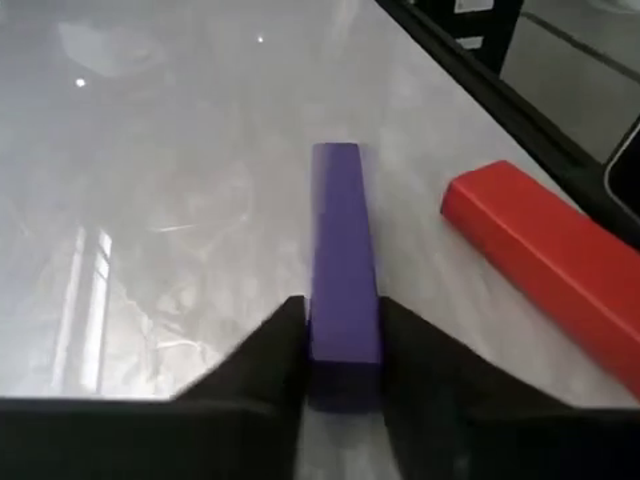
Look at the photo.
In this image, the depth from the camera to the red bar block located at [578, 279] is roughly 0.111 meters.
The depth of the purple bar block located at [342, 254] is 0.105 meters.
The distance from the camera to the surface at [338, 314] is 0.093 meters.
